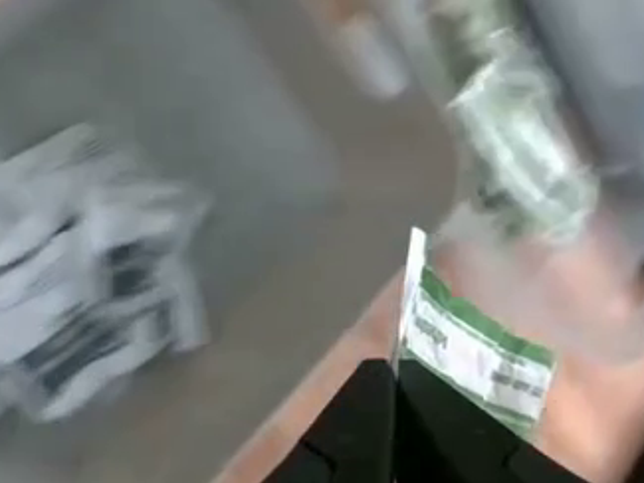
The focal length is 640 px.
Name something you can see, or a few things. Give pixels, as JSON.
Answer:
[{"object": "green-and-white strip", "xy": [425, 337]}]

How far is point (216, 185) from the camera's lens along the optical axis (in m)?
0.264

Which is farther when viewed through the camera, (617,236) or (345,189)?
(617,236)

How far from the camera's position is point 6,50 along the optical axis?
22.2 centimetres

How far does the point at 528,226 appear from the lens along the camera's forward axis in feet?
1.099

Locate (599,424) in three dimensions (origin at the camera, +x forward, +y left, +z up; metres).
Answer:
(0.407, -0.181, -0.119)

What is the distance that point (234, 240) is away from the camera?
0.266 meters

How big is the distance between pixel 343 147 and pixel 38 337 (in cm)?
13.7

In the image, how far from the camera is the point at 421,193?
0.230m

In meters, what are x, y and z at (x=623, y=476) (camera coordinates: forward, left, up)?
(0.422, -0.205, -0.159)

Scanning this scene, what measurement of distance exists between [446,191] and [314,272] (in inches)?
2.15

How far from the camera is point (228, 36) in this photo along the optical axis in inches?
10.35

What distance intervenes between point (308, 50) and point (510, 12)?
0.138 metres

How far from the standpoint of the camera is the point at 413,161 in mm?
238

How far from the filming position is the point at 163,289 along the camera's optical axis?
0.238 meters

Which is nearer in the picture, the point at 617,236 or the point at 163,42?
the point at 163,42

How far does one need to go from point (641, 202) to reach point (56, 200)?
310 mm

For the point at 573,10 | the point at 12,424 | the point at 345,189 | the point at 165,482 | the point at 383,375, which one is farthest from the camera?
the point at 573,10
